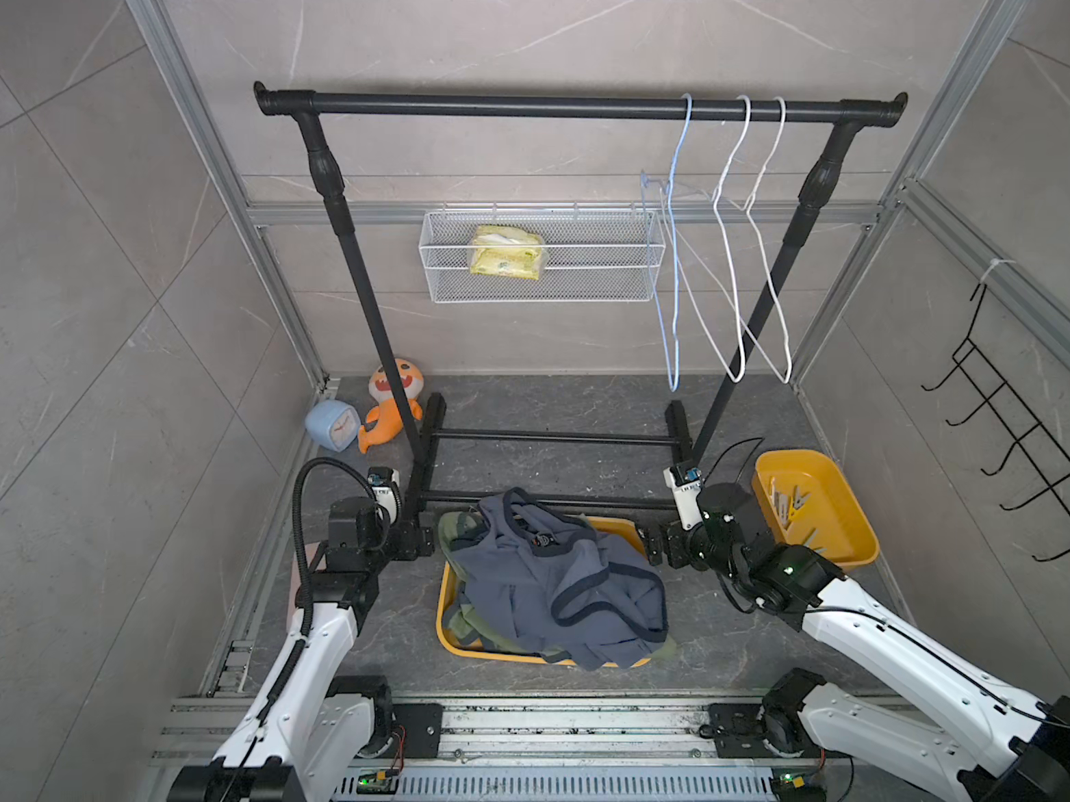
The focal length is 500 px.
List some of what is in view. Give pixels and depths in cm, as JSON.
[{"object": "white wire mesh basket", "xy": [483, 256], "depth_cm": 88.2}, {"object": "yellow tissue pack", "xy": [498, 250], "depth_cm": 87.9}]
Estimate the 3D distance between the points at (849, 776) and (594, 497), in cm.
56.7
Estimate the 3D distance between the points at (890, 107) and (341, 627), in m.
0.792
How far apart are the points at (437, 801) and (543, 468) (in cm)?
58.4
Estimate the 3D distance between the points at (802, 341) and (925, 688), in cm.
90.4
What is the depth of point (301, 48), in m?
0.751
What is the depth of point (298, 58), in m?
0.760
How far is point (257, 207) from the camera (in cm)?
92.8
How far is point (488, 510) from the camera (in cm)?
88.3
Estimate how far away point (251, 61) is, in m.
0.766
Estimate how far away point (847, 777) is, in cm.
70.8
